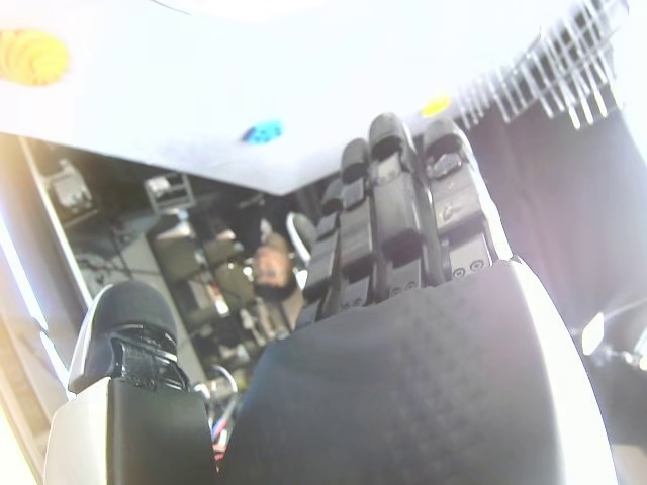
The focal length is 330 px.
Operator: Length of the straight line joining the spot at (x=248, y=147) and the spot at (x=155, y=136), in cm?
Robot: 14.6 cm
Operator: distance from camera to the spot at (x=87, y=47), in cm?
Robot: 21.0 cm
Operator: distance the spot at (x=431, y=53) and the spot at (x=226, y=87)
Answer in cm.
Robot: 28.7 cm
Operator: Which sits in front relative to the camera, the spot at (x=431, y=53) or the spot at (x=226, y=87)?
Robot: the spot at (x=226, y=87)
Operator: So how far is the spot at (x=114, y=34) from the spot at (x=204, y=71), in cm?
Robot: 8.2 cm
